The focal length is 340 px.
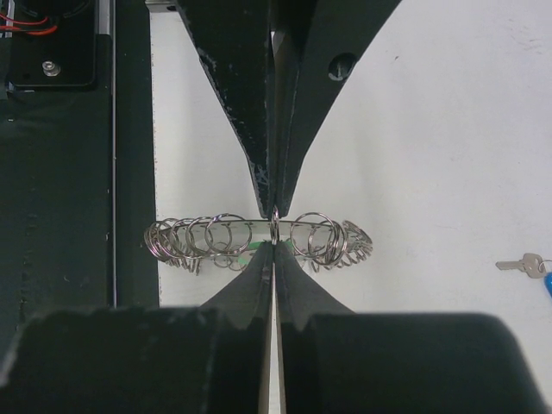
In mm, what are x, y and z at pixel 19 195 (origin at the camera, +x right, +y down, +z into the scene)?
(-211, -13, 272)

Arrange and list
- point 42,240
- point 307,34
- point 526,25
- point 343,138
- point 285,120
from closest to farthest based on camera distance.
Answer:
1. point 307,34
2. point 285,120
3. point 42,240
4. point 343,138
5. point 526,25

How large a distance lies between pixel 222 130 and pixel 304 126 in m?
0.23

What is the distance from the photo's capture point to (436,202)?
33.9 centimetres

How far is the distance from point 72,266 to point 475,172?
0.40 m

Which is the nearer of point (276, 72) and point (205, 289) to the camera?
point (276, 72)

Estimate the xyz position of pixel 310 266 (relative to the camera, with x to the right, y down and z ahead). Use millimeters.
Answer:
(30, 48, 297)

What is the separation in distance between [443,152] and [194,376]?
0.39 meters

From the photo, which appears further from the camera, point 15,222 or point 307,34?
point 15,222

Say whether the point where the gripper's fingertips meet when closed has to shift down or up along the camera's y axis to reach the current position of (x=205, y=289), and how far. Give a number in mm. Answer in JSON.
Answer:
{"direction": "down", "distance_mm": 47}

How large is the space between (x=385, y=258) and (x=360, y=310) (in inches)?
2.16

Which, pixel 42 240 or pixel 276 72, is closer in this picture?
pixel 276 72

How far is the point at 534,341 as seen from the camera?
1.026ft

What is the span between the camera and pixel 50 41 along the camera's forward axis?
1.017 ft

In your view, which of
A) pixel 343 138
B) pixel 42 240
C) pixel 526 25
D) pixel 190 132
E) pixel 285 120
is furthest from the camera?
pixel 526 25

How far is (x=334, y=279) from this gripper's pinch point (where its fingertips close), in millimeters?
164

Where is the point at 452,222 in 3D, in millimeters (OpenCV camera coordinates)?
(176, 12, 335)

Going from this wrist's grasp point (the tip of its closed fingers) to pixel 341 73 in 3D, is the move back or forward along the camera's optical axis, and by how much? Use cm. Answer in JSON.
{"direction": "back", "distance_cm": 5.3}

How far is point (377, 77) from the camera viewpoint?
374mm

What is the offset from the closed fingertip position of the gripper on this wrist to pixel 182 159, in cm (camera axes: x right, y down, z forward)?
(-8.6, -6.5, 16.0)

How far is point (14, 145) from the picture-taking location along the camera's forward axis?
283 mm

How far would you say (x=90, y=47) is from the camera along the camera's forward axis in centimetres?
31.5

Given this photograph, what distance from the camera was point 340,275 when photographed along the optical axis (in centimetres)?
30.1

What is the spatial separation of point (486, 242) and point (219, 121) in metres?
0.29

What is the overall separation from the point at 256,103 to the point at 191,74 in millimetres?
269

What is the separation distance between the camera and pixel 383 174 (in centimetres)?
33.8

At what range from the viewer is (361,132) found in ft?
1.15
